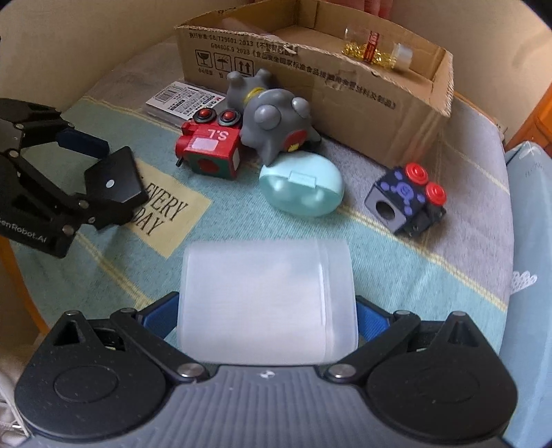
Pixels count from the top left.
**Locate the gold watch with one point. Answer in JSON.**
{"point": null}

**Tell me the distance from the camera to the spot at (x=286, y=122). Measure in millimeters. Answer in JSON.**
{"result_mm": 156}

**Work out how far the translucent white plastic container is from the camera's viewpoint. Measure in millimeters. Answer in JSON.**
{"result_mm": 105}

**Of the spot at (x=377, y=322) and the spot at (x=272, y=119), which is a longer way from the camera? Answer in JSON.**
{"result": "spot at (x=272, y=119)"}

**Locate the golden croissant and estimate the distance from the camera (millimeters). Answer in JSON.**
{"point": null, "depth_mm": null}

